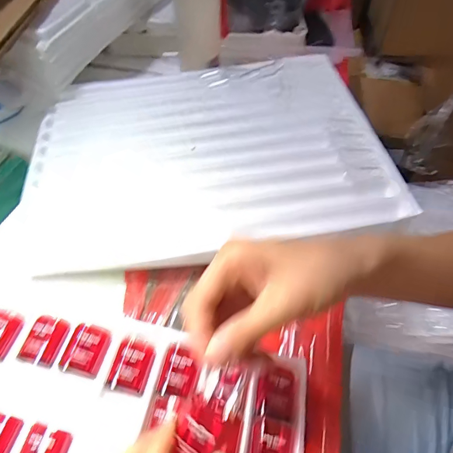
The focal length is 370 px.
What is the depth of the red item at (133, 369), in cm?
31.2
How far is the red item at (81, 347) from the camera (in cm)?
31.9
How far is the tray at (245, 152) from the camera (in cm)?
43.7
